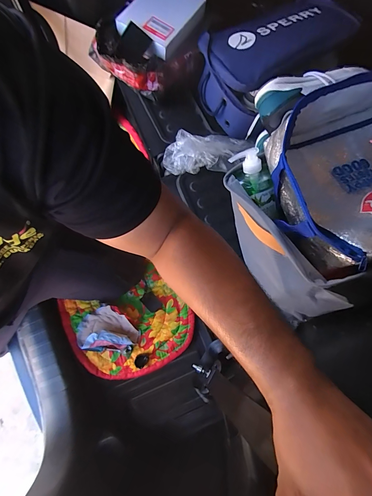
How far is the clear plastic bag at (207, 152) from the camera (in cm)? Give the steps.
Edges: (176, 134), (252, 146)
Actual size ≈ 19.4 cm
Size in the image = √((252 - 176)² + (146 - 134)²) = 77 px
Focal length ≈ 270 px
Depth = focal length · actual size / size in the image = 270 · 19.4 / 77 = 68.0 cm
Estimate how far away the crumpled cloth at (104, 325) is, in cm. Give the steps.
Edges: (76, 333), (140, 333)
Actual size ≈ 17.2 cm
Size in the image = 140 - 76 = 64 px
Depth = focal length · actual size / size in the image = 270 · 17.2 / 64 = 72.6 cm
